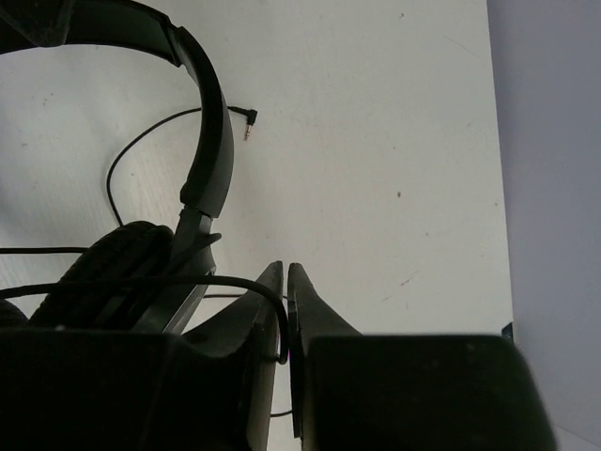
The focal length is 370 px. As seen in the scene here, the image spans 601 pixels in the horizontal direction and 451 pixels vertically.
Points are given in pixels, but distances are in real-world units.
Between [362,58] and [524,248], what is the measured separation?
39.2cm

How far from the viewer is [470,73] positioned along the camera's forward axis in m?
0.494

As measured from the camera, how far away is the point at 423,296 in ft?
1.601

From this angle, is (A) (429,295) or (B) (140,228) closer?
(B) (140,228)

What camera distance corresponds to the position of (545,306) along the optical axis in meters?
0.567

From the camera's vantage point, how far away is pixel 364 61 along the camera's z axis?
40.2cm

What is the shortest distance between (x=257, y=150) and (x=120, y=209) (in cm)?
13.1

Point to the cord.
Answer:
[109,181]

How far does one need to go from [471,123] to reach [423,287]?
0.772 ft

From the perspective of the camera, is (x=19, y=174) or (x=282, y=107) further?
(x=282, y=107)

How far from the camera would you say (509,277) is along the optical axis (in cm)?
59.2

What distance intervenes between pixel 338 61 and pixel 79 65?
0.240 m

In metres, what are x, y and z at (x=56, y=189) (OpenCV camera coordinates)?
(-0.180, -0.031, 0.268)

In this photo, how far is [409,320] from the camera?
47.8 cm

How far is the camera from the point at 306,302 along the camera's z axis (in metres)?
0.100

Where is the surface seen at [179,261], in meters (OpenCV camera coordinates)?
(-0.041, 0.010, 0.125)

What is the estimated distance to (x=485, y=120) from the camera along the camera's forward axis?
52.0cm

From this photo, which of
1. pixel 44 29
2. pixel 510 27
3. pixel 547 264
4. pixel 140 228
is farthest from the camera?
pixel 547 264
